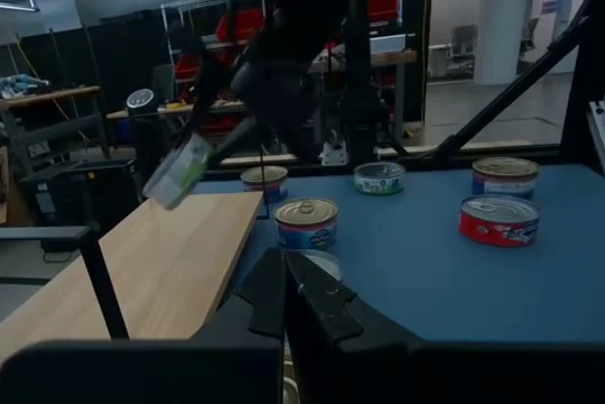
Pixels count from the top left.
Relative to my fingertips, how far to the side is the tin at <498, 217>?
0.273 m right
What distance is the tin at <498, 217> from the camera at?
0.422 m
